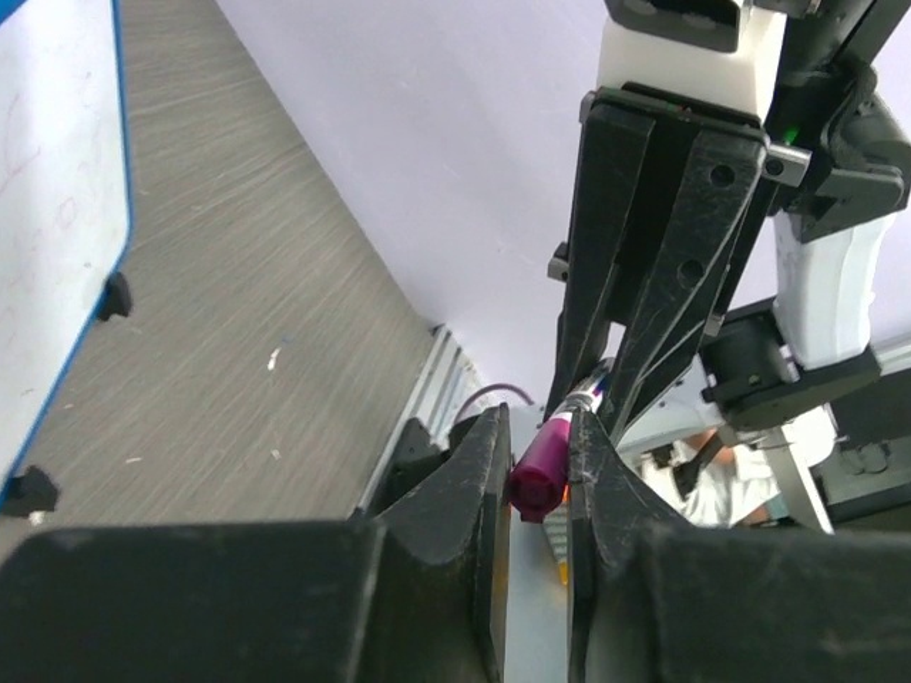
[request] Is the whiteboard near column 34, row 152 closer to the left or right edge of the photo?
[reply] left
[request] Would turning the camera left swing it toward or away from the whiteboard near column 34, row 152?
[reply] toward
